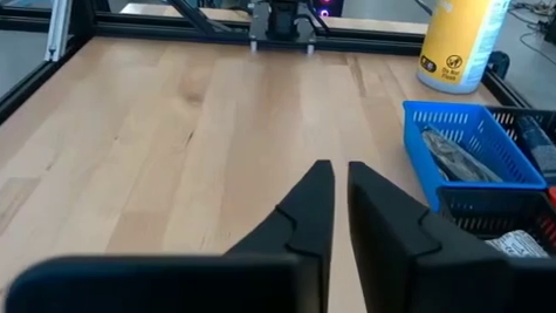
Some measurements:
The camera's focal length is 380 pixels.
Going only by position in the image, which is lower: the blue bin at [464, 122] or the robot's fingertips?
the robot's fingertips

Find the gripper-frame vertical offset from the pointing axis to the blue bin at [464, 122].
down: 0.131 m

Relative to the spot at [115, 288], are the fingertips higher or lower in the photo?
higher

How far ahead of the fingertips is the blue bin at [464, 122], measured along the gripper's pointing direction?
~0.373 m

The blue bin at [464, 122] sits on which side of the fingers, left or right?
right

